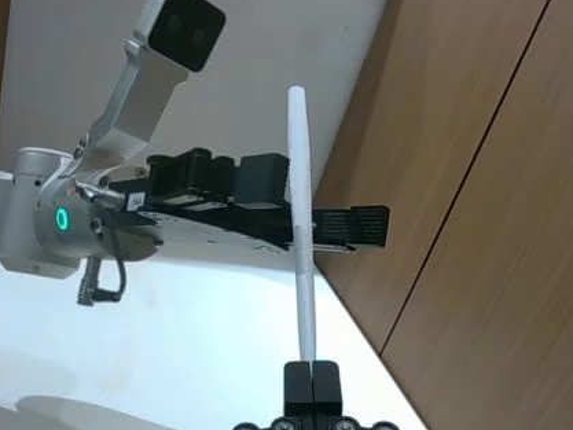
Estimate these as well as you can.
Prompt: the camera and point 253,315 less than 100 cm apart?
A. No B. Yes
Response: B.

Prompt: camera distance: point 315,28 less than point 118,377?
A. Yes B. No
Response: B.

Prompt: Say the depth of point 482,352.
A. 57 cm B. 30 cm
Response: A.

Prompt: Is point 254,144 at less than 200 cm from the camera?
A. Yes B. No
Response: A.

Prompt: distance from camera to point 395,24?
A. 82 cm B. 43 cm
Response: A.

